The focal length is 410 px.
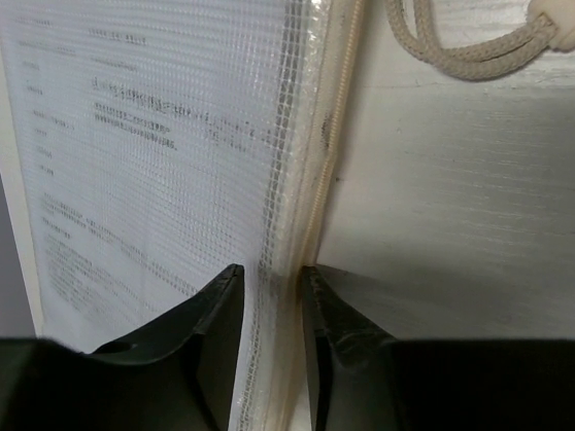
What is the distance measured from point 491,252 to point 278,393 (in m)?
0.099

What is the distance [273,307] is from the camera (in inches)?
5.84

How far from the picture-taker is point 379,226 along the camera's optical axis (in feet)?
0.419

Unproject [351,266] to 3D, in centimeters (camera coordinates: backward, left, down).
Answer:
(-13.7, -2.2, 1.8)

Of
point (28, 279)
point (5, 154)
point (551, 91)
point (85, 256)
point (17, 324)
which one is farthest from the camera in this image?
point (17, 324)

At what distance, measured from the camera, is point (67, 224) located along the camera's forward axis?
0.826 feet

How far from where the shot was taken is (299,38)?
0.393 ft

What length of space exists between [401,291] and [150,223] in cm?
12.1

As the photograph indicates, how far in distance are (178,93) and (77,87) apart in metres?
0.079

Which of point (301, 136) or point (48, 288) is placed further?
point (48, 288)

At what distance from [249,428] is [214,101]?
13.8 centimetres

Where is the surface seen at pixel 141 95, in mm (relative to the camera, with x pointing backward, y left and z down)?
(-173, 62, -51)

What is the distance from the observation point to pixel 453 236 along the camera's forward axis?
0.115 meters

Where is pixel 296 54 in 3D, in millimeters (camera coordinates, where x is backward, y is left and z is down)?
(-122, -3, -48)

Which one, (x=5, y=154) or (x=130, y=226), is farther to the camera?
(x=5, y=154)

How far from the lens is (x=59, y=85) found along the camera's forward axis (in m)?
0.215

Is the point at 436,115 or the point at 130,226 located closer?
the point at 436,115

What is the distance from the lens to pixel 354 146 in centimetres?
12.6

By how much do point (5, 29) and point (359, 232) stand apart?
9.78 inches

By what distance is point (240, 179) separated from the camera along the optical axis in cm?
14.8

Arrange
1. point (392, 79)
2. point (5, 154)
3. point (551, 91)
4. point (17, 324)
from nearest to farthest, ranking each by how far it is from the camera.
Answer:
point (551, 91)
point (392, 79)
point (5, 154)
point (17, 324)

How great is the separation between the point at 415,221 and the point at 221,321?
64 mm

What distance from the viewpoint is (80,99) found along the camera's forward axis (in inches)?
8.06
